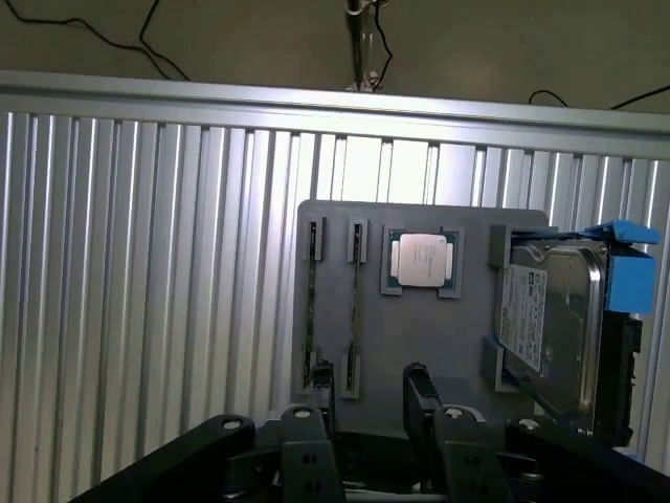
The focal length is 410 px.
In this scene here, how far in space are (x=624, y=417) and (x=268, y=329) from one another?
25.5 centimetres

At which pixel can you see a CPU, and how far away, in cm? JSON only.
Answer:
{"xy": [423, 260], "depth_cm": 32.8}

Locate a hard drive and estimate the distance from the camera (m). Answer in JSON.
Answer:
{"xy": [549, 320], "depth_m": 0.235}

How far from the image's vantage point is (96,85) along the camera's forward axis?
35.9cm

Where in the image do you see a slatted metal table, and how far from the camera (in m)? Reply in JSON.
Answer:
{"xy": [127, 262], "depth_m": 0.364}

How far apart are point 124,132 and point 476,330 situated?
0.35 metres

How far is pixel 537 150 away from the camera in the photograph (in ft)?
1.12

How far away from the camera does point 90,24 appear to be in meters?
1.18

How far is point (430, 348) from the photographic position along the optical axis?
344mm

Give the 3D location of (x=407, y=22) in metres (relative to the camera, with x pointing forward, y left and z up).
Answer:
(1.122, -0.201, 0.641)

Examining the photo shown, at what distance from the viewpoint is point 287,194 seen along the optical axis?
353mm

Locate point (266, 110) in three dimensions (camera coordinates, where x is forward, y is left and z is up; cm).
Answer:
(35.4, 5.9, 12.5)

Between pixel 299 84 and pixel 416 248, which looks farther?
pixel 299 84

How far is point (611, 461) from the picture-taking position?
8.3 centimetres

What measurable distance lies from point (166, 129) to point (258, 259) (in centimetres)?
13.9

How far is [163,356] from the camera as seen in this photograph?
0.36 meters

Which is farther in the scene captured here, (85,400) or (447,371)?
(85,400)

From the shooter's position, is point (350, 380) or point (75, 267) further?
point (75, 267)

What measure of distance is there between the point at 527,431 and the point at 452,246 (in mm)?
241

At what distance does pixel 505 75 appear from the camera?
1109 mm
